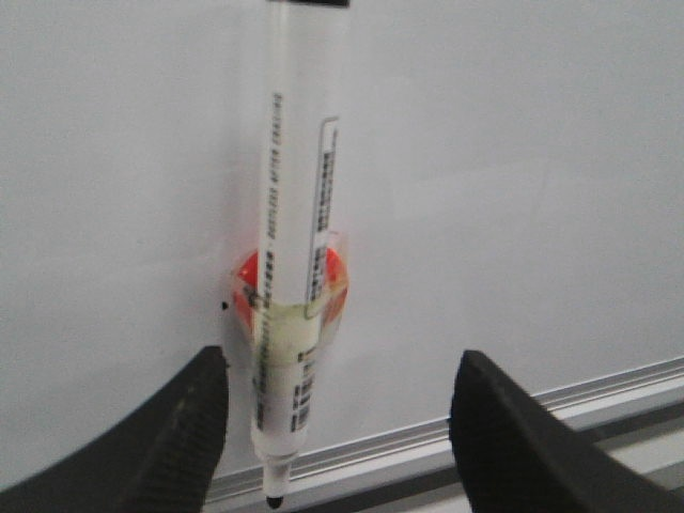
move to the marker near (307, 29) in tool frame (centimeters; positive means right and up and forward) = [-1, +7, +1]
